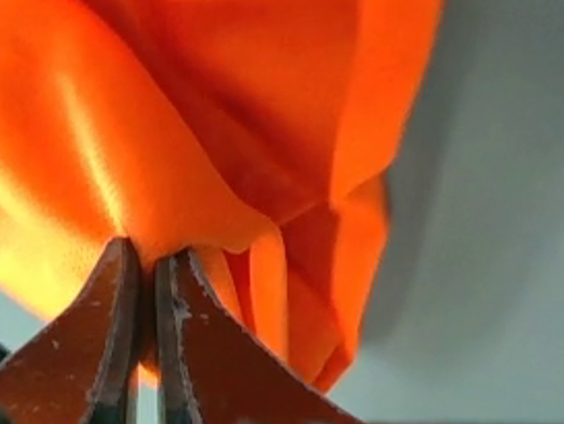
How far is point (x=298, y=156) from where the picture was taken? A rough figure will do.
19 cm

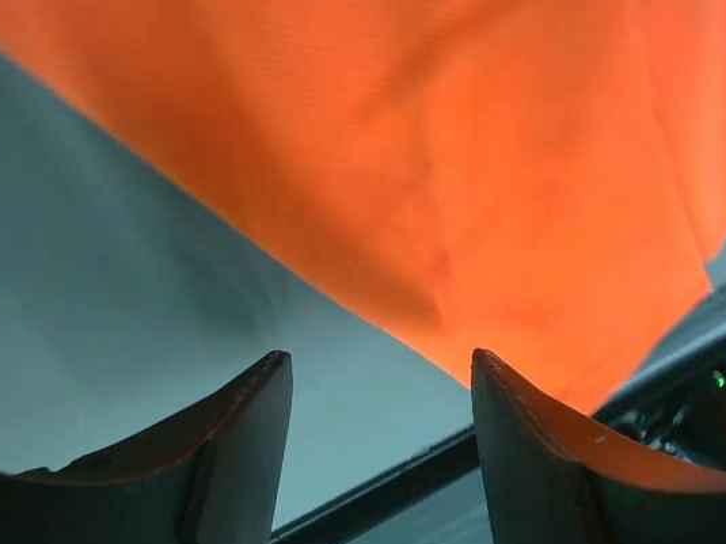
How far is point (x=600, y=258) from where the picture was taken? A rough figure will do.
20 cm

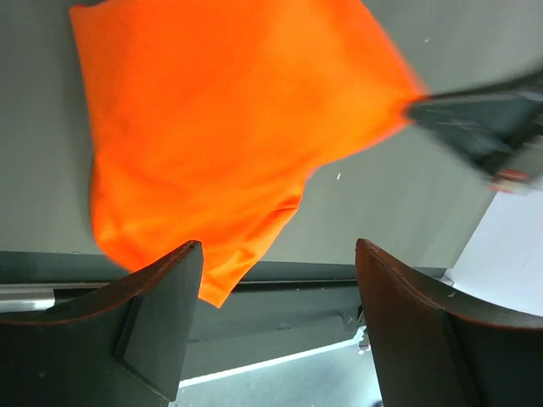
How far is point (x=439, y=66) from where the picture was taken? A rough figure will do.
41 cm

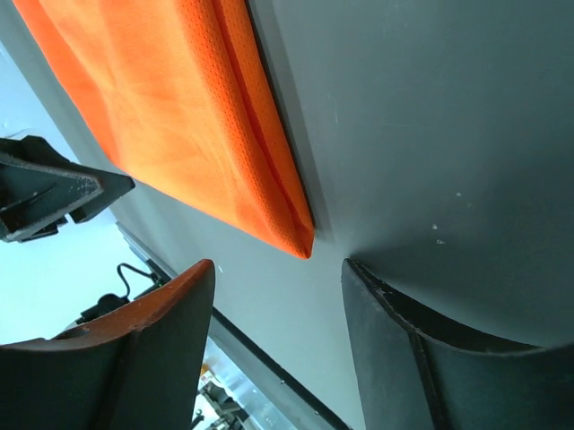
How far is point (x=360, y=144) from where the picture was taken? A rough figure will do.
11 cm

